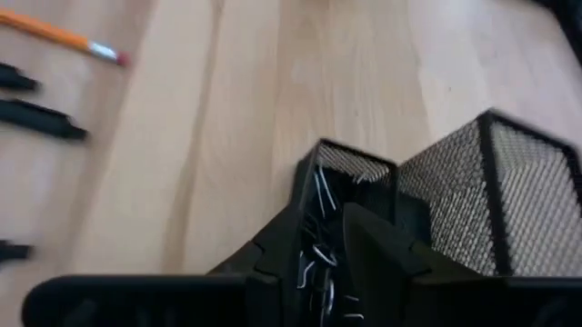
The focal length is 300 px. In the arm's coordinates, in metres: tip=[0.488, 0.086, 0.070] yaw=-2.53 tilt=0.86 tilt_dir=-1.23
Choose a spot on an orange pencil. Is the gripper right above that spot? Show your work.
Orange pencil: at (51, 35)
Where the gripper would land: (273, 250)
Gap right in the image ≈ -0.141 m
Gap up in the image ≈ 0.112 m
Image right, in the arm's axes = (cos(yaw), sin(yaw)) = (cos(-2.53), sin(-2.53)) = (-0.819, -0.574)
Image up, in the arm's axes = (-sin(yaw), cos(yaw)) = (0.574, -0.819)
Move = gap right × image right + gap up × image up = -0.141 × (-0.819, -0.574) + 0.112 × (0.574, -0.819) = (0.180, -0.011) m
Goal = tip + move = (0.488, 0.086) + (0.180, -0.011) = (0.668, 0.075) m
Distance to move = √(0.180² + (-0.011)²) = 0.180 m
Lined up (within 0.02 m)? 0.180 ≥ 0.02, so no
